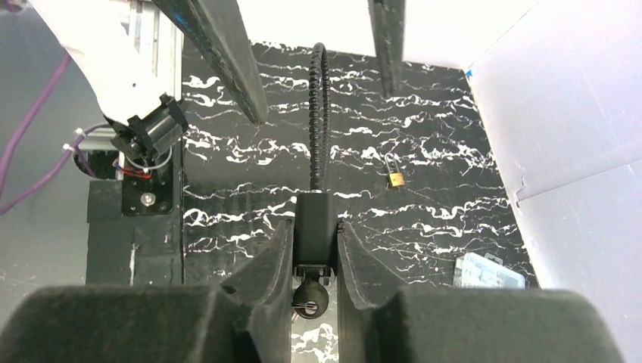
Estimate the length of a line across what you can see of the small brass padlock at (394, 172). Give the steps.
True span ≈ 7.1 cm
Edge pixels: (389, 154), (398, 186)
Span in the image = √((398 − 389)² + (186 − 154)²) = 33 px
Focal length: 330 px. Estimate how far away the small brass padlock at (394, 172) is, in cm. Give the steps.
Distance from the camera = focal length × true span ÷ span in the image = 330 × 7.1 ÷ 33 = 71.0 cm
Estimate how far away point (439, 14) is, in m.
0.72
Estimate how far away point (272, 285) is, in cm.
7.8
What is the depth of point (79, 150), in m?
0.49
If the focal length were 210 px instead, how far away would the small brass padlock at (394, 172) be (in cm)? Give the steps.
Distance from the camera = focal length × true span ÷ span in the image = 210 × 7.1 ÷ 33 = 45.2 cm
